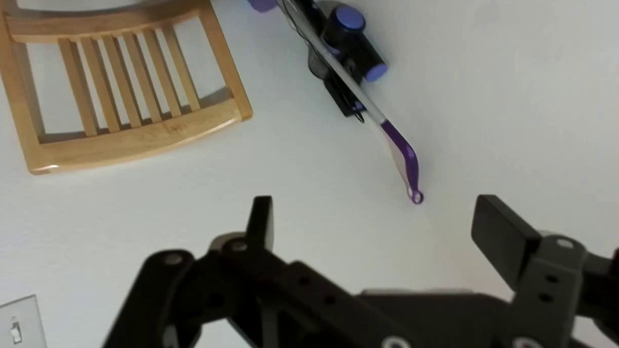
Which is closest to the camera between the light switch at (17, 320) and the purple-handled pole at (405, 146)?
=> The light switch.
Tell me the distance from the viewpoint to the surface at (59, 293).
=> 65.7cm.
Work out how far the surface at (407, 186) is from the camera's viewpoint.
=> 102.4cm.
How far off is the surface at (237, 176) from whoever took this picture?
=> 87.7cm.
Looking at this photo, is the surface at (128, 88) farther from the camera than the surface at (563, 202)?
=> Yes.
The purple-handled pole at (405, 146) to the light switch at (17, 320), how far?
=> 84.4cm.
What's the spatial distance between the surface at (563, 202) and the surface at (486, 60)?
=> 30.8cm.
